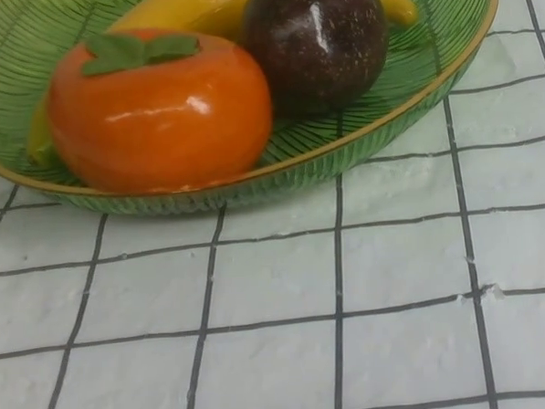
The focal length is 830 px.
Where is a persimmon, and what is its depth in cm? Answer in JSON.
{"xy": [160, 99], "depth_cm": 28.6}
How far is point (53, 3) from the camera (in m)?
0.421
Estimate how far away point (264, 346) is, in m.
0.278
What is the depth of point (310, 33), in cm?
32.8
